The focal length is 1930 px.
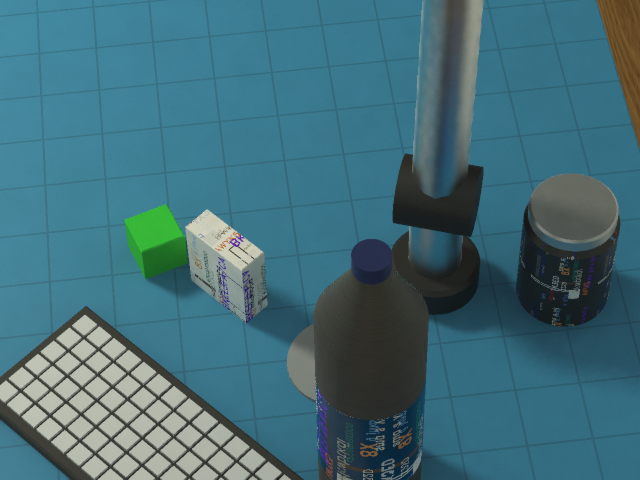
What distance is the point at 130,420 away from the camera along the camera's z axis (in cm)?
167.2

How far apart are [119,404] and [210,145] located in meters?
0.32

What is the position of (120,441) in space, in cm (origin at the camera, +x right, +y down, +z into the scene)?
(-17.1, 17.3, 165.9)

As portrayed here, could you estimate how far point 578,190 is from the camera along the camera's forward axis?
167.6 centimetres

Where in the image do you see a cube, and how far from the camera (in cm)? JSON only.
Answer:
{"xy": [156, 241], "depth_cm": 175.6}

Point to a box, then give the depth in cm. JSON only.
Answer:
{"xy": [227, 266], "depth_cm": 170.3}

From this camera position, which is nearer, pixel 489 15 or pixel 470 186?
pixel 470 186

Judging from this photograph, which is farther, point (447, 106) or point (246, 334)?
point (246, 334)

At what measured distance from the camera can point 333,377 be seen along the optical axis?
4.849 feet

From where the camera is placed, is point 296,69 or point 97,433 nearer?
point 97,433

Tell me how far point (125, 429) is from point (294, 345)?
6.83 inches

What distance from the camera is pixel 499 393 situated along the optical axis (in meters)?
1.70

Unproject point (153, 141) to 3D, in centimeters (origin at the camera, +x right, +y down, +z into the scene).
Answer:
(-16.2, -9.6, 188.4)

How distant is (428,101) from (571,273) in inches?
8.54

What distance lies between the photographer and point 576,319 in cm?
172.9

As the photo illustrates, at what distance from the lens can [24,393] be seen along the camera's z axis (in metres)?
1.69

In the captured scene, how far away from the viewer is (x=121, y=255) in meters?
1.80

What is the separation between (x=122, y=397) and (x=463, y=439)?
0.30 m

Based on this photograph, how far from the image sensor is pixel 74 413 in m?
1.68
